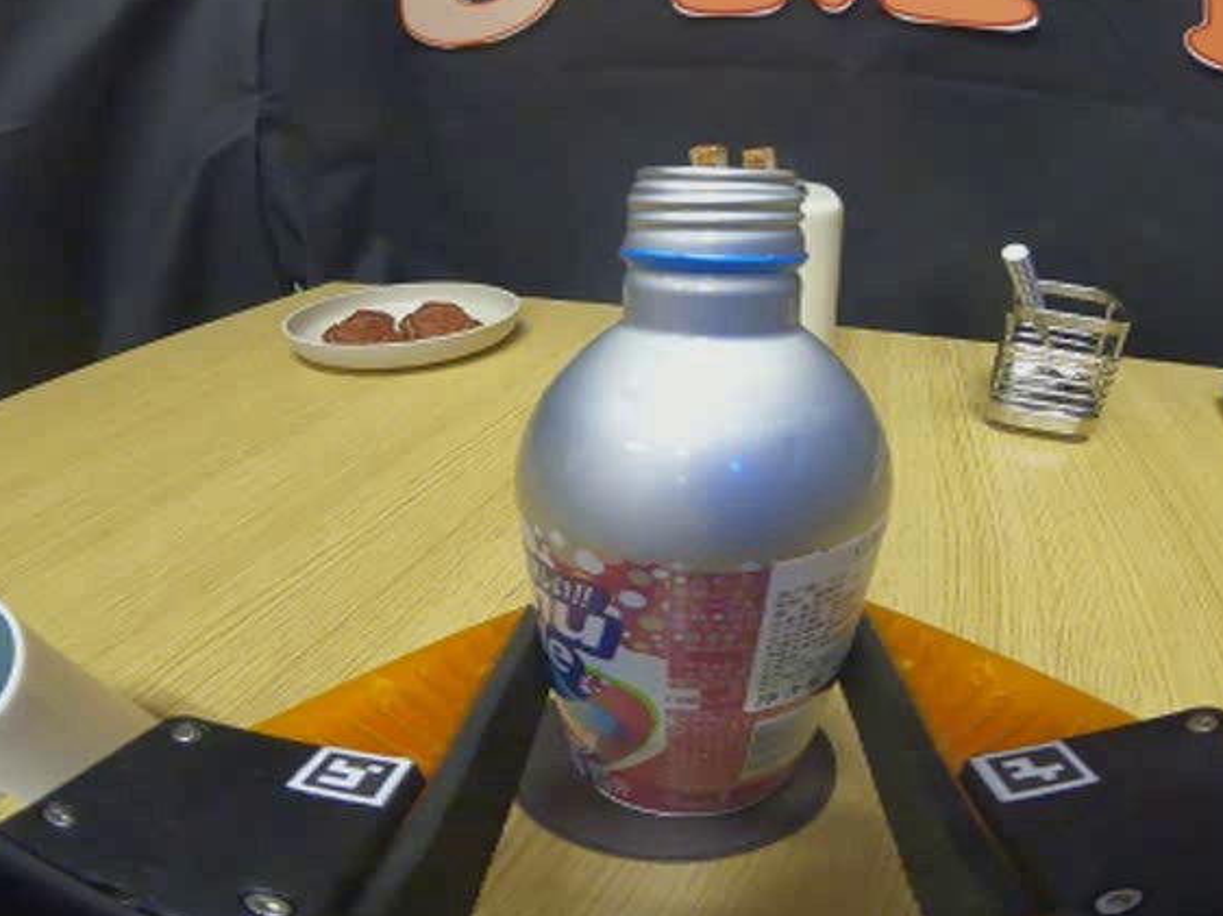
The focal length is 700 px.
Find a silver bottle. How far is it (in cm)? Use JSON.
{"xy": [701, 503], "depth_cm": 10.0}
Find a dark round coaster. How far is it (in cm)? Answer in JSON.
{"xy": [677, 834], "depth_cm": 14.7}
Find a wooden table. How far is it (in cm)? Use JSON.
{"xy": [240, 503], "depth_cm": 32.1}
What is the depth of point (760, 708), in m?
0.118
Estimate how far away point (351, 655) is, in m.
0.217
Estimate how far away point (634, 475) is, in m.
0.103
